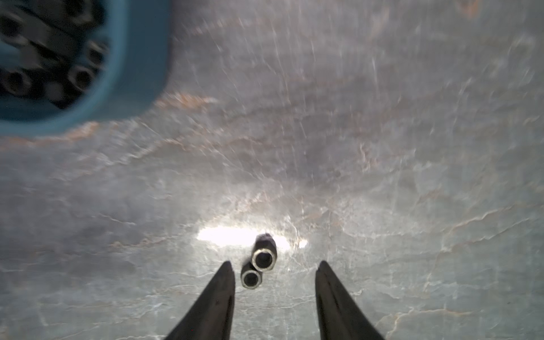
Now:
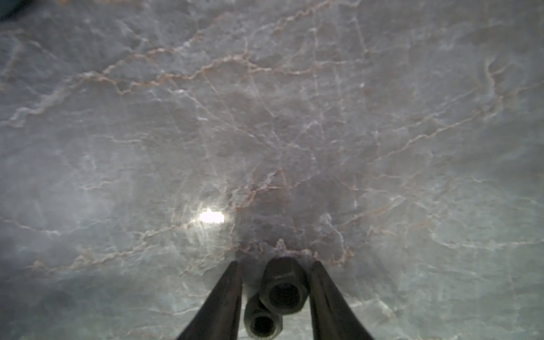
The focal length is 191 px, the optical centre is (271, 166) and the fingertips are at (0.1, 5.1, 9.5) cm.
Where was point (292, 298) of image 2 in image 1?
[268, 261]
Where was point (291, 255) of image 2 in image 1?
[268, 239]
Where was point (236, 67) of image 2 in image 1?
[245, 142]
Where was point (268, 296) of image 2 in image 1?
[254, 260]
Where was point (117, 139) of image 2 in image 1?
[179, 173]
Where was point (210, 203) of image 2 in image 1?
[225, 208]
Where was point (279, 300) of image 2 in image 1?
[261, 263]
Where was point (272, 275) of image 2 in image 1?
[257, 248]
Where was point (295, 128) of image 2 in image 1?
[272, 171]
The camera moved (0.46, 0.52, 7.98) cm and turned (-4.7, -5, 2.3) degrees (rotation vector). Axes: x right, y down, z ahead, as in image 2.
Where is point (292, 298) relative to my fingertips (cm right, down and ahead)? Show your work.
Match in image 1: (268, 261)
Lens distortion: small
With the camera's turn undone = (268, 261) rotated by (4.7, 5, -2.3) degrees = (288, 242)
Shift in y = 242 − 298 = -56 px
Pixels from centre = 242 − 166 = 76 px
Depth = (focal length × move down − pixels from centre × move ahead) ÷ shift = (191 × 0.52 − 76 × 7.98) ÷ (-56) = (99.32 − 606.48) ÷ (-56) = -507.16 ÷ (-56) = 9.1 cm
Right of the camera ≈ 1.0 cm
Down from the camera ≈ 5.8 cm
Offset = (right, down, depth) − fingertips = (1.0, 5.8, 9.1) − (0.1, 5.1, 9.5) = (0.9, 0.7, -0.4) cm
Between the fingers? yes
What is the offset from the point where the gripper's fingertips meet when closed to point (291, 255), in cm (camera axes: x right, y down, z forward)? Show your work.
Match in image 1: (268, 239)
Lens distortion: small
With the camera's turn undone = (268, 239) rotated by (4.7, 5, -2.3) degrees = (287, 221)
Shift in y = 221 − 255 = -34 px
Pixels from centre = 221 − 166 = 55 px
Depth = (focal length × move down − pixels from centre × move ahead) ÷ shift = (191 × 0.52 − 55 × 7.98) ÷ (-34) = (99.32 − 438.9) ÷ (-34) = -339.58 ÷ (-34) = 10.0 cm
Right of the camera ≈ 1.0 cm
Down from the camera ≈ 4.4 cm
Offset = (right, down, depth) − fingertips = (1.0, 4.4, 10.0) − (0.1, 5.1, 9.5) = (0.9, -0.7, 0.5) cm
Between the fingers? maybe
